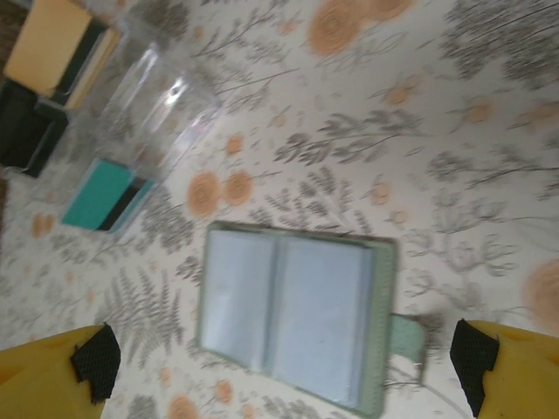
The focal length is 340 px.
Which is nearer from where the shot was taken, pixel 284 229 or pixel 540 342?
pixel 540 342

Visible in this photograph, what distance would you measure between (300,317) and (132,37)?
27.3 centimetres

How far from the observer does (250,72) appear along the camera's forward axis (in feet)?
0.941

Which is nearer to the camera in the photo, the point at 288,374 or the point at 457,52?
the point at 457,52

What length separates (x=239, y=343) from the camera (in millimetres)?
254

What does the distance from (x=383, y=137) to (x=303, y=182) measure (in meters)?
0.063

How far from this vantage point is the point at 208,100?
313mm

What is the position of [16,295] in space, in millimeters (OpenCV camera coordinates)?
(-413, 134, 523)

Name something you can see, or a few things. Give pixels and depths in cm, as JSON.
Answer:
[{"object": "card holder", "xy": [292, 310], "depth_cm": 23.2}]

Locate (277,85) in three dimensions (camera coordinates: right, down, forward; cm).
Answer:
(-0.4, -9.8, 26.8)

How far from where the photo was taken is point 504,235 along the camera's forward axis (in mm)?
172

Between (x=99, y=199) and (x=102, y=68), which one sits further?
(x=99, y=199)

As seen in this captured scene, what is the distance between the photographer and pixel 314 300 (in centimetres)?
22.4

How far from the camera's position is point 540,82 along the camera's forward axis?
0.559 feet

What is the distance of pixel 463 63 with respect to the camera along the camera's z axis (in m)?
0.192

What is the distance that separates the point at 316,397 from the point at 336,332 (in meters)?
0.047

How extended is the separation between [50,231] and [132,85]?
29.5cm

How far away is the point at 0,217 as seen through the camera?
600mm
